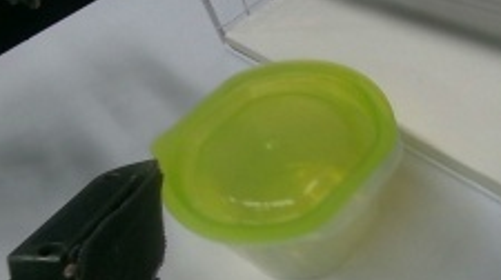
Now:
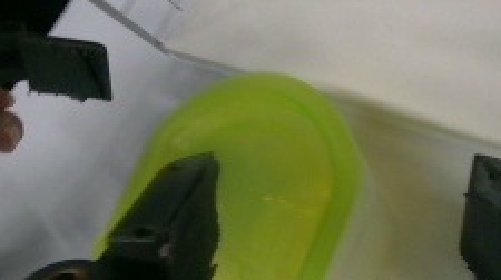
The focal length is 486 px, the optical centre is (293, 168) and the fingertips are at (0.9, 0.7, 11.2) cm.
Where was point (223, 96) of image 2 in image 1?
[298, 72]
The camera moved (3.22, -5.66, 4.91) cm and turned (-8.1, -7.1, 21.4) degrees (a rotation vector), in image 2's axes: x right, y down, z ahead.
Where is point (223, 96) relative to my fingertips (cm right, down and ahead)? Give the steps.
Same point in image 1: (298, 72)
Lens distortion: small
Corrected for the turn = (298, 72) rotated by (8.1, 7.1, -21.4) degrees = (308, -7)
Parallax in y = -7 − 96 = -103 px
Pixels from centre = -7 − 168 = -175 px
Depth = (focal length × move down − pixels from centre × move ahead) / parallax = (486 × (-5.66) − (-175) × 4.91) / (-103) = (-2750.76 − (-859.25)) / (-103) = -1891.51 / (-103) = 18.4 cm
Right of the camera = (x − centre x) × depth / focal length = (223 − 293) × 18.4 / 486 = -2.7 cm
Down from the camera = (y − centre y) × depth / focal length = (96 − 168) × 18.4 / 486 = -2.7 cm
Offset = (right, down, depth) − fingertips = (-2.7, -2.7, 18.4) − (0.9, 0.7, 11.2) = (-3.6, -3.4, 7.2) cm
Between the fingers? no
